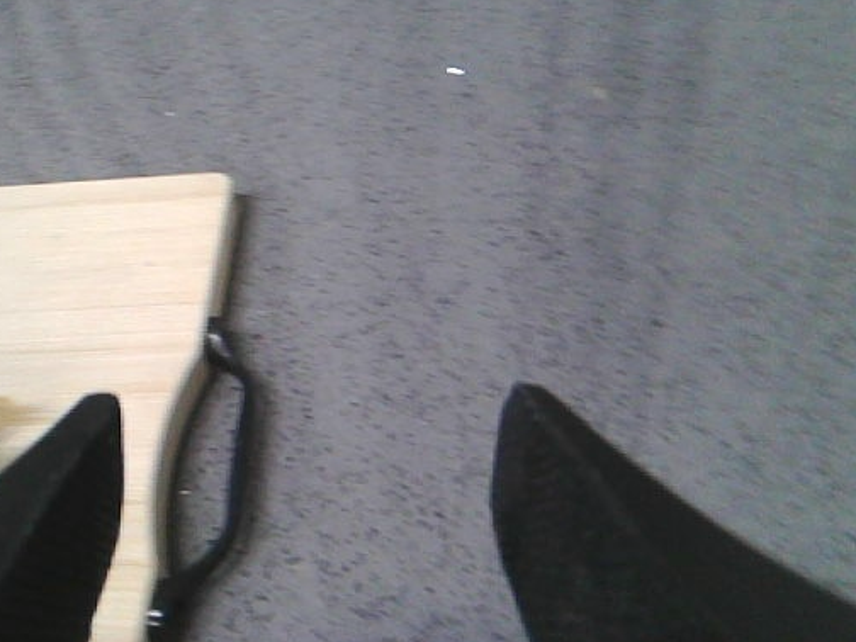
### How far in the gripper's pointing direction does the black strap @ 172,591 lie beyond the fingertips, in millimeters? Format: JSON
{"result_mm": 89}

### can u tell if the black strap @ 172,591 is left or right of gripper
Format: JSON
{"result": "left"}

